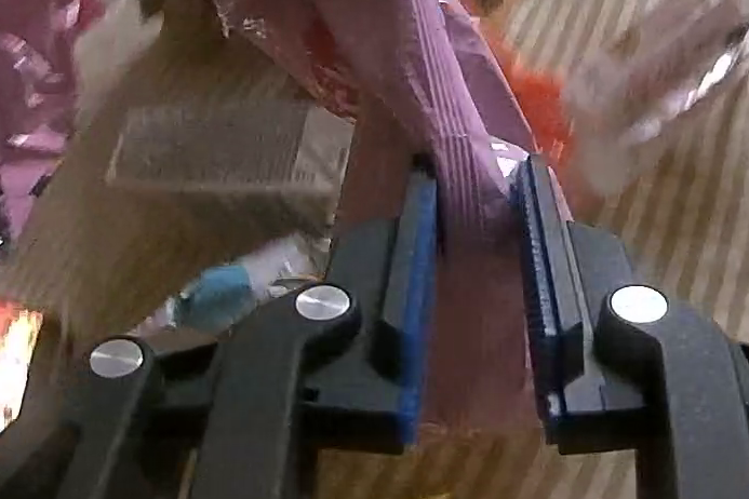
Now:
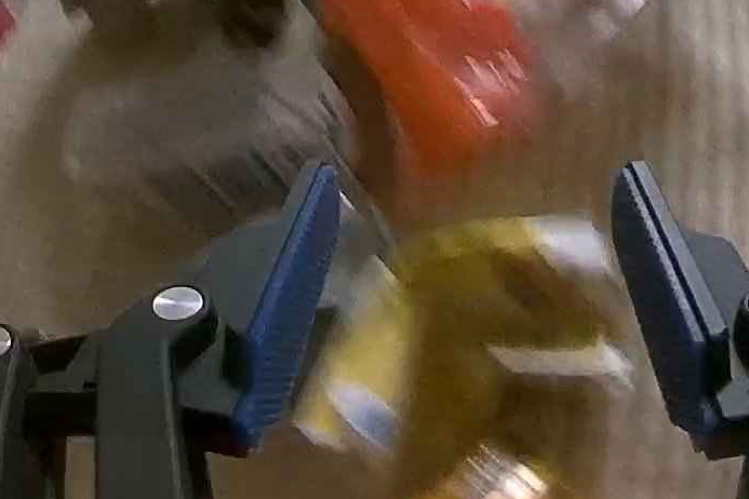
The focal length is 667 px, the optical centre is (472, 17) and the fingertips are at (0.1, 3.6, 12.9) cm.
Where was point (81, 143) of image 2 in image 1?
[125, 155]
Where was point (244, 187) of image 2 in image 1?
[270, 227]
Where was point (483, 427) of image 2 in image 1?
[430, 487]
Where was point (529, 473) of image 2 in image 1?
out of view
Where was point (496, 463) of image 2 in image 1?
out of view
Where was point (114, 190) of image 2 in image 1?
[151, 206]
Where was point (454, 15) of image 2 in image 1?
[500, 90]
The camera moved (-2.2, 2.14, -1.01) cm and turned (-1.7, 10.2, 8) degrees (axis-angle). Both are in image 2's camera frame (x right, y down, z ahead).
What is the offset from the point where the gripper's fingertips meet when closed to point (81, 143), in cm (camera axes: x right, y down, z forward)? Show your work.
Same point in image 1: (125, 155)
Lens distortion: too large to triangulate
Depth ≈ 22.1 cm
Right of the camera ≈ -15.0 cm
Down from the camera ≈ 4.8 cm
Offset = (right, down, depth) − fingertips = (-15.0, 4.8, 22.1) − (0.1, 3.6, 12.9) = (-15.1, 1.2, 9.2) cm
Between the fingers? no
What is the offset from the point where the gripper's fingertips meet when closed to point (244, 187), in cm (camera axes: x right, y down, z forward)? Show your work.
Same point in image 1: (270, 227)
Lens distortion: significant, but it mostly cancels in the depth
Without the rotation = (270, 227) rotated by (1.7, -10.2, -8) degrees = (168, 255)
Parallax in x = 168 − 244 = -76 px
Pixels from centre = 168 − 472 = -304 px
Depth = (focal length × move right − pixels from centre × move ahead) / parallax = (667 × (-2.2) − (-304) × (-1.01)) / (-76) = (-1467.4 − 307.04) / (-76) = -1774.44 / (-76) = 23.3 cm
Right of the camera ≈ -8.5 cm
Down from the camera ≈ 6.4 cm
Offset = (right, down, depth) − fingertips = (-8.5, 6.4, 23.3) − (0.1, 3.6, 12.9) = (-8.6, 2.8, 10.4) cm
Between the fingers? no
